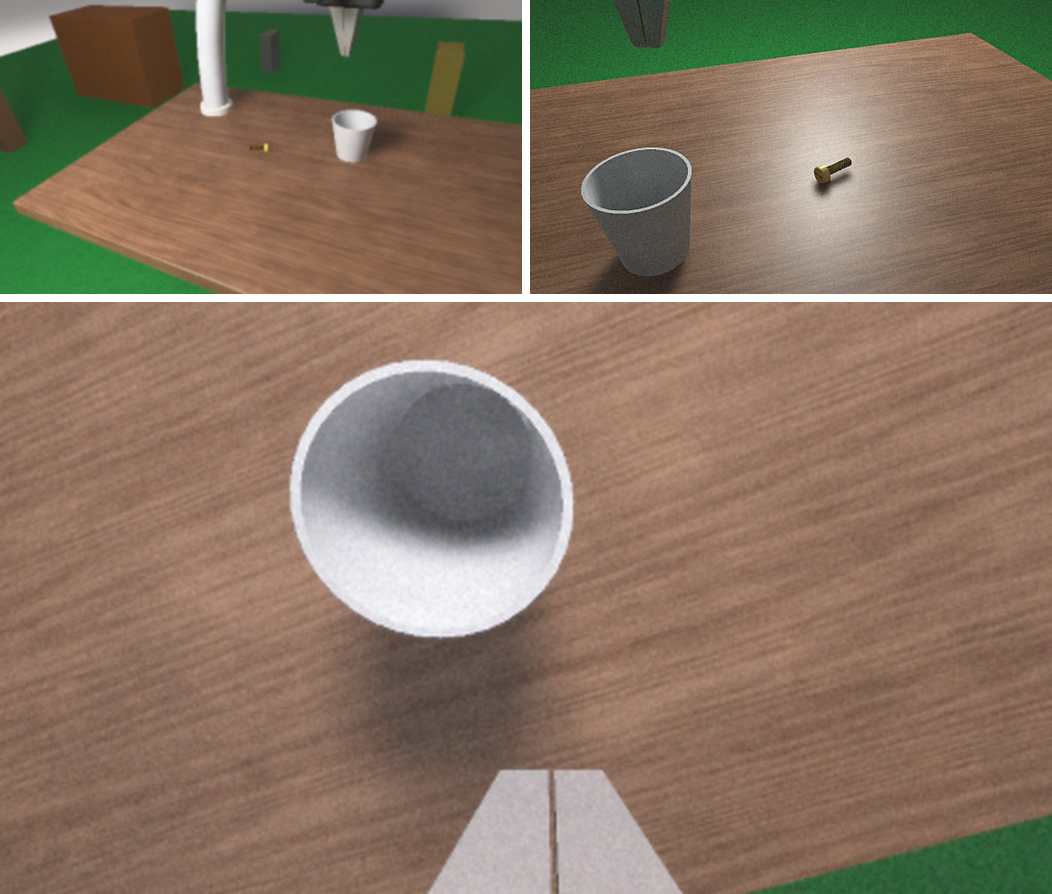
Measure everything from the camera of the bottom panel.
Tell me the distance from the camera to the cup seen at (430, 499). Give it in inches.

13.0

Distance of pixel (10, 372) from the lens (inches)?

12.7

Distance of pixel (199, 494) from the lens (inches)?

13.3

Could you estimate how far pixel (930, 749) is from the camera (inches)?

14.3

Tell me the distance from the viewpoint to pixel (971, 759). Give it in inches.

14.3

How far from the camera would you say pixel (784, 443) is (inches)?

12.5

